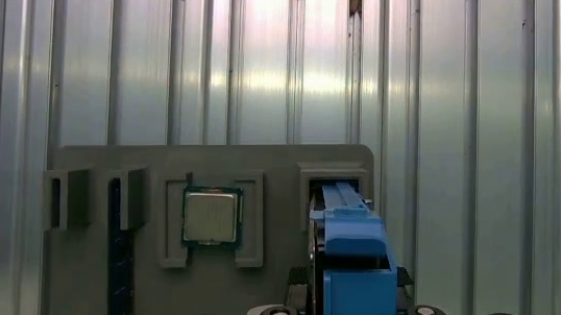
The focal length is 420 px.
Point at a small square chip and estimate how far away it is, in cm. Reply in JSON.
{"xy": [212, 209], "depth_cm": 25.4}
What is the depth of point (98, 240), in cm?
26.2
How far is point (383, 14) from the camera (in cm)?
28.4
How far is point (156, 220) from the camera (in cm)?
26.1
